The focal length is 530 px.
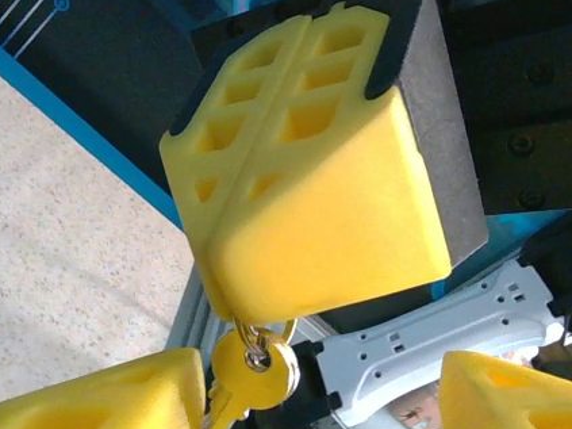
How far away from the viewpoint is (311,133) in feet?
0.292

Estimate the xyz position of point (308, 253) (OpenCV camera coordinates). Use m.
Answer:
(0.003, 0.006, 0.078)

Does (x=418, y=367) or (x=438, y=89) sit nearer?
(x=438, y=89)

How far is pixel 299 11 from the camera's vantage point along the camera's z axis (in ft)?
0.435

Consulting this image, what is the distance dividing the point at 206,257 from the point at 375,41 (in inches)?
1.89

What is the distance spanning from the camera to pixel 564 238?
42.3cm

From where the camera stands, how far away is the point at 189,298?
62.3 centimetres

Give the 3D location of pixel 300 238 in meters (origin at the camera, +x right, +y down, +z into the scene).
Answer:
(0.002, 0.003, 0.077)

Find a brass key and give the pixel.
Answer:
[249, 371]

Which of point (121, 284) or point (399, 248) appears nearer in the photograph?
point (399, 248)

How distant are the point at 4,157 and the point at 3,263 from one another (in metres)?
0.127

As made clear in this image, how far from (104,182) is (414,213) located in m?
0.596

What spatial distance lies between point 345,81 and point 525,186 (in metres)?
0.066

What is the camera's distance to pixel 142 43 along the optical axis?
63.5 cm

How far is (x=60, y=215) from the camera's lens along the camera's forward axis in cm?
54.3

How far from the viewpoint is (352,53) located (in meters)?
0.092

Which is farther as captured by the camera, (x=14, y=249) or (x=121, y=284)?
(x=121, y=284)

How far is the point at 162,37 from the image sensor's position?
24.81 inches
